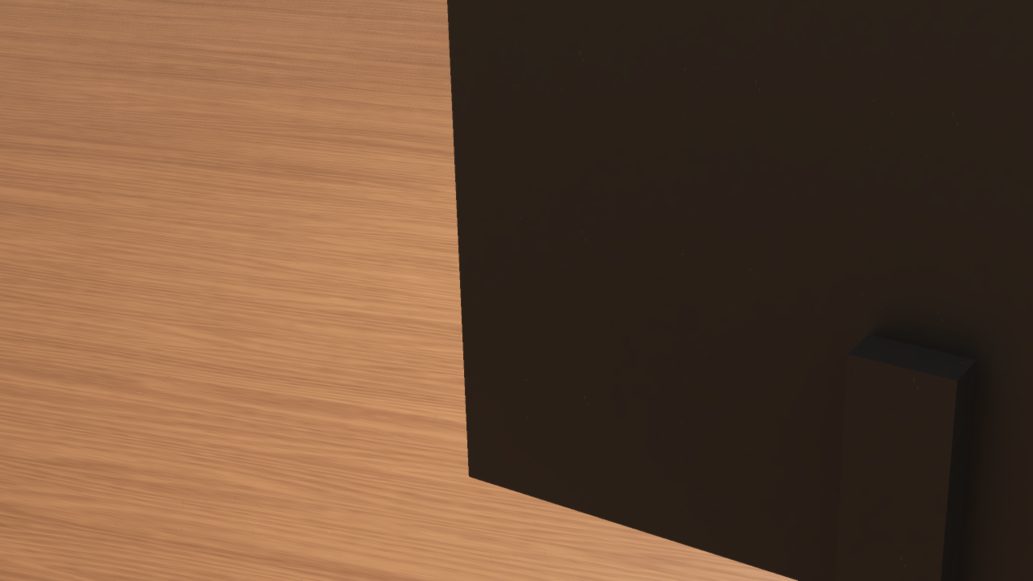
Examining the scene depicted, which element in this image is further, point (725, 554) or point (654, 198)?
point (725, 554)

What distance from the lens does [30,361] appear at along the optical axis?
1514 millimetres

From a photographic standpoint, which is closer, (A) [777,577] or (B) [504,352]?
(B) [504,352]

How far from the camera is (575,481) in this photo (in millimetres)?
1034

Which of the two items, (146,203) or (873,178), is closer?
(873,178)

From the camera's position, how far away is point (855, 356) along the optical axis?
868 mm

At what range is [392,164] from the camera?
6.282ft

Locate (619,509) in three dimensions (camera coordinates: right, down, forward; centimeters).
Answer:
(5.8, 12.4, 102.3)

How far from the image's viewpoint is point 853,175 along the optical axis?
86.3 centimetres

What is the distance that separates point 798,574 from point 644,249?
7.64 inches

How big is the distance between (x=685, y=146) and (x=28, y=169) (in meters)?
1.19

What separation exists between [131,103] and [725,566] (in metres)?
1.16

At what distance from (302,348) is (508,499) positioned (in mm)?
306

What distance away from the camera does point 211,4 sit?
8.207 feet

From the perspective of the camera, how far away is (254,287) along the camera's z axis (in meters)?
1.64

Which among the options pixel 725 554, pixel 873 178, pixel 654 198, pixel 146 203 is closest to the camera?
pixel 873 178

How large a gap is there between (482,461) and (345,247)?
67.7cm

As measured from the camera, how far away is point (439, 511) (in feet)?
4.20

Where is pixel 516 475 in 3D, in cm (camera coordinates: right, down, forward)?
(0.0, 10.8, 105.8)

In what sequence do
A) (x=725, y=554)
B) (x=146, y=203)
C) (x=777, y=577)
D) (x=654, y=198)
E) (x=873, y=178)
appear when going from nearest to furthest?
(x=873, y=178) < (x=654, y=198) < (x=725, y=554) < (x=777, y=577) < (x=146, y=203)

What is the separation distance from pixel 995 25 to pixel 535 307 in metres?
0.31

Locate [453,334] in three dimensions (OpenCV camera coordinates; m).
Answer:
(-0.054, 0.037, 1.539)

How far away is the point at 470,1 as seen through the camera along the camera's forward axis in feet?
3.12
